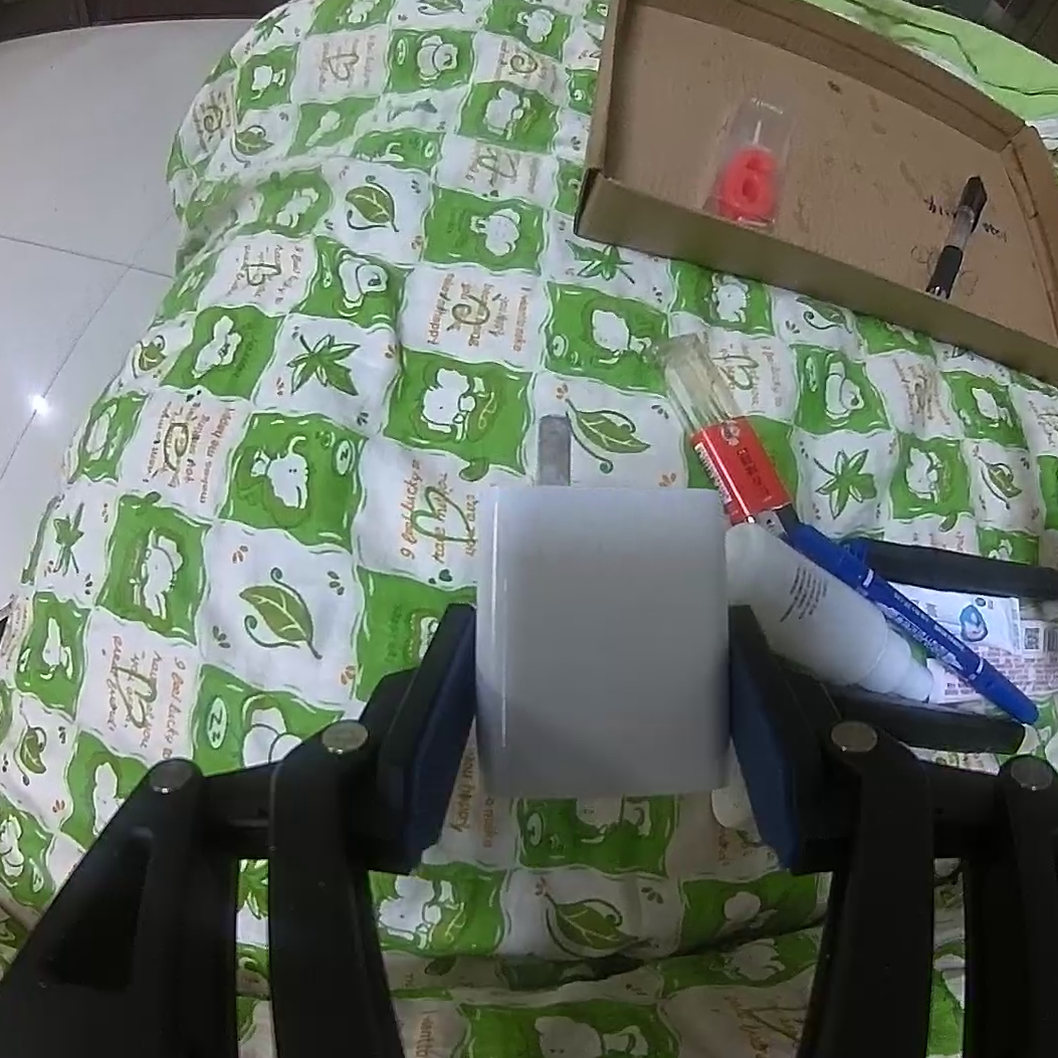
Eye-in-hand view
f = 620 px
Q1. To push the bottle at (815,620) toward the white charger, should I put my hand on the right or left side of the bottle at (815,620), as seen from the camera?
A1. right

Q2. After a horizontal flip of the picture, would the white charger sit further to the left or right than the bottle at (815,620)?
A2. right

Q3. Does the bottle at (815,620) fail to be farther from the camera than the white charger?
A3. no

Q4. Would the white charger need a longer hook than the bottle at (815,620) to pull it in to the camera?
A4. no

